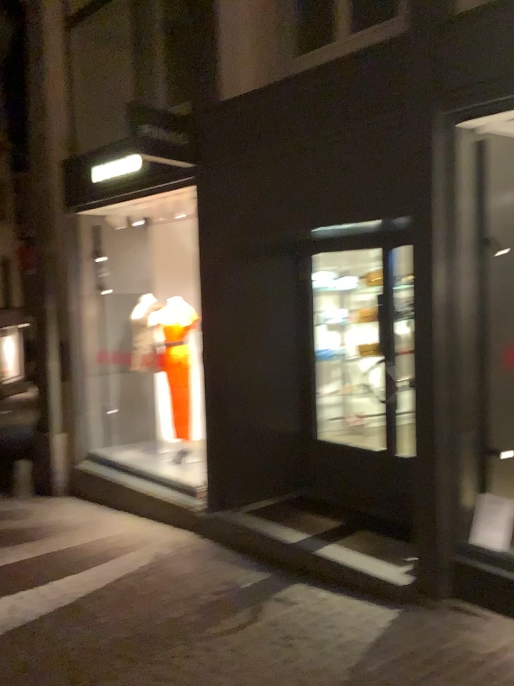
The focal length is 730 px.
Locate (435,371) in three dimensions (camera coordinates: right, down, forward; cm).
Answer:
(103, 16, 416)

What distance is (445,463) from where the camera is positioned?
13.7 feet

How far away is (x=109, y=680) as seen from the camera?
364 centimetres

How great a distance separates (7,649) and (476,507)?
278 cm

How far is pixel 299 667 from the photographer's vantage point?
3583mm

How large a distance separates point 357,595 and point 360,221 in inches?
93.3

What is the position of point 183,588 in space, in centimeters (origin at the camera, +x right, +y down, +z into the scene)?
(-47, 160, 474)

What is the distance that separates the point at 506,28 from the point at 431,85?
0.54m

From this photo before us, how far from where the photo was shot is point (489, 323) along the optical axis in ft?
14.3

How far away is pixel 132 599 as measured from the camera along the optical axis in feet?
15.2

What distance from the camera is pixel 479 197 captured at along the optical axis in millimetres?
4180

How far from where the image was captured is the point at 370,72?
4.53 meters

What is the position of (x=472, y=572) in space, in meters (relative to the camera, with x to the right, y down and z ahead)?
(1.26, 1.34, 4.20)

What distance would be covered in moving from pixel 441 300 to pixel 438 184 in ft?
2.19

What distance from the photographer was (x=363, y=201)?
15.4ft

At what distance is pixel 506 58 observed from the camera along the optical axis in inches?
148
